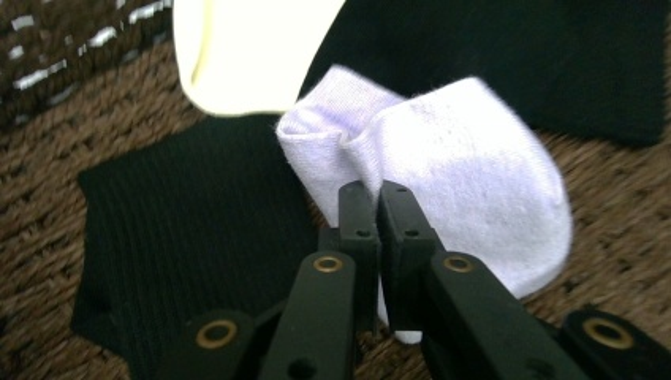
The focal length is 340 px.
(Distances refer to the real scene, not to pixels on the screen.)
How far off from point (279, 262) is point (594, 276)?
124 mm

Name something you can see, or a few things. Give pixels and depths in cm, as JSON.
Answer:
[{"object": "pale cream cloth", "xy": [244, 54], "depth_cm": 12.9}, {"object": "black sock", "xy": [190, 238], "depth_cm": 12.4}]

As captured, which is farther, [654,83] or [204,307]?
[654,83]

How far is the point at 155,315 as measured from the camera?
11.3 centimetres

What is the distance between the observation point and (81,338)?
0.129 metres

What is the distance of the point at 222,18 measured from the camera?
0.412 ft

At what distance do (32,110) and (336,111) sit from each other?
13.2 cm

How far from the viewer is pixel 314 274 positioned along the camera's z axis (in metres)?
0.068

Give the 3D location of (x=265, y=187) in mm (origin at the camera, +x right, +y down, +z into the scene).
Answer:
(-27, -1, 130)

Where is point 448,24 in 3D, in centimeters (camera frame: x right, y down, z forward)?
(3.9, -5.7, 11.7)

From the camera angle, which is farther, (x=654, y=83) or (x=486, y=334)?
(x=654, y=83)

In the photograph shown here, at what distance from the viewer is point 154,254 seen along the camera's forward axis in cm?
12.0

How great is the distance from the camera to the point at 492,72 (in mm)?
122

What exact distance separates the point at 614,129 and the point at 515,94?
49mm

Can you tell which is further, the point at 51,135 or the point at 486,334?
the point at 51,135

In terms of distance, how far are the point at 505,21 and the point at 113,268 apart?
160mm

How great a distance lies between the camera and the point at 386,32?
12.2cm

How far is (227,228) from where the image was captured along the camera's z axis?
12.6 cm
